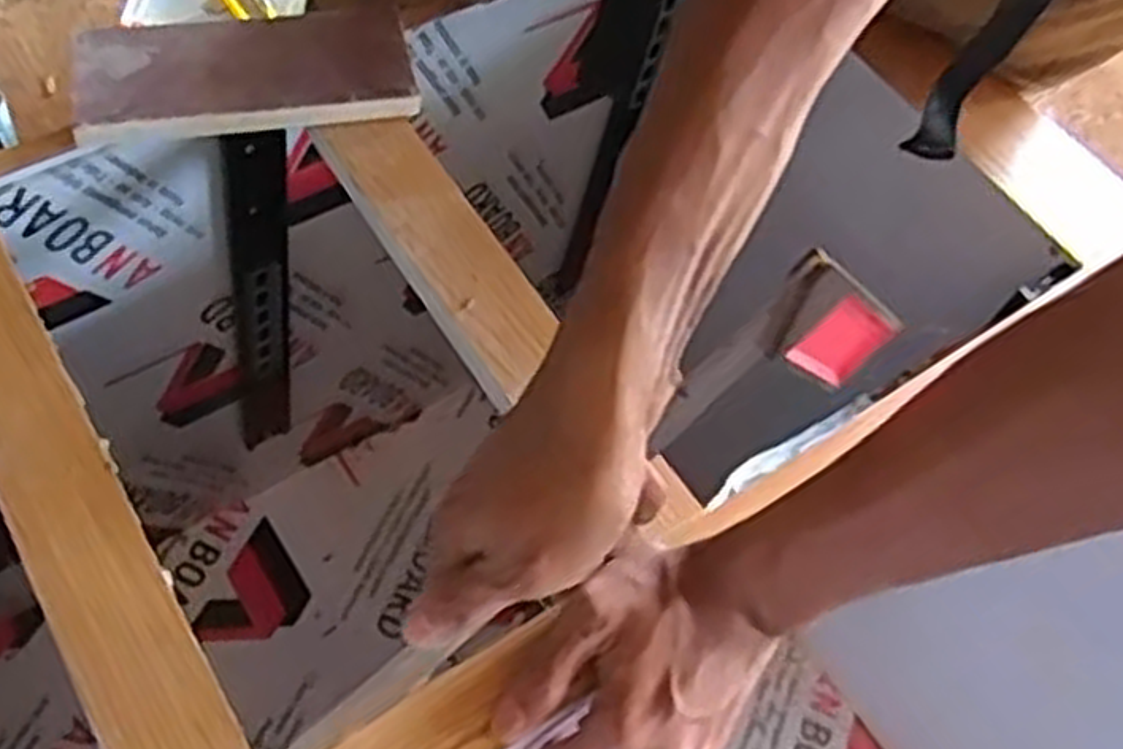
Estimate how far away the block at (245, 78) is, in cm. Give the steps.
Endpoints: (71, 89), (411, 65)
Physical size ≈ 20.0 cm
Apparent size = √((411 − 71)² + (89 − 65)²) = 341 px
Focal length ≈ 1130 px
Depth = focal length × physical size ÷ apparent size = 1130 × 20.0 ÷ 341 = 66.3 cm
